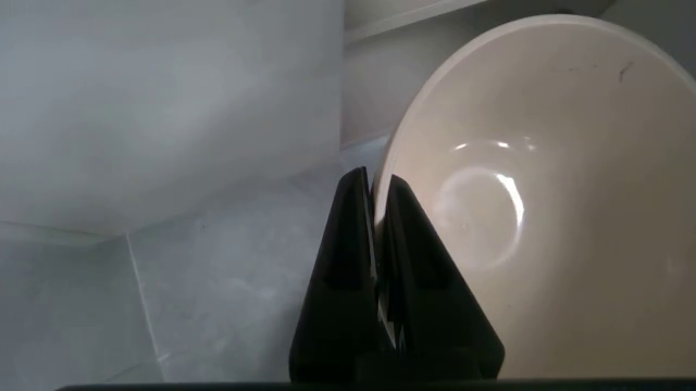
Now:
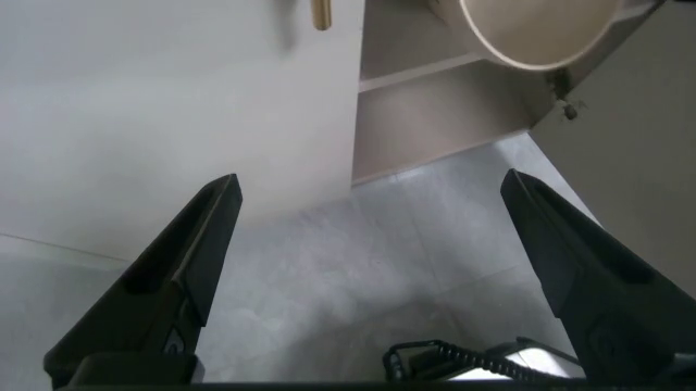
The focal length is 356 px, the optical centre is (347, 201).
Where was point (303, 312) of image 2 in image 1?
[296, 280]
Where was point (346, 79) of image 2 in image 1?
[327, 32]
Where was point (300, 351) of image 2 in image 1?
[294, 318]
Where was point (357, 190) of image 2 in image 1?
[346, 153]
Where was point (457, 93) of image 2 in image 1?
[451, 47]
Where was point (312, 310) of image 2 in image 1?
[304, 278]
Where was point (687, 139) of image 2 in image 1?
out of view
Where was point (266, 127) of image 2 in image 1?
[240, 90]
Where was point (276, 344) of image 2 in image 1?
[270, 313]
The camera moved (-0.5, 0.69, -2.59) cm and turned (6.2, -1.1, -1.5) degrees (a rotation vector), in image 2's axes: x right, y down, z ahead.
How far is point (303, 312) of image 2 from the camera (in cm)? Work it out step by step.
Match in image 1: (296, 280)
Lens distortion: small
Corrected for the turn = (296, 280) rotated by (-6.2, 1.1, 1.5) degrees = (299, 320)
Disparity in y = 320 − 312 = 8 px, too small to triangulate
Depth by eye ≈ 66.6 cm
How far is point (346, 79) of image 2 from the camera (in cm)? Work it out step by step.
Match in image 1: (327, 32)
Lens distortion: small
Corrected for the turn = (327, 32) rotated by (-6.2, 1.1, 1.5) degrees = (338, 77)
Disparity in x = 338 − 346 = -8 px, too small to triangulate
Depth by eye ≈ 27.7 cm
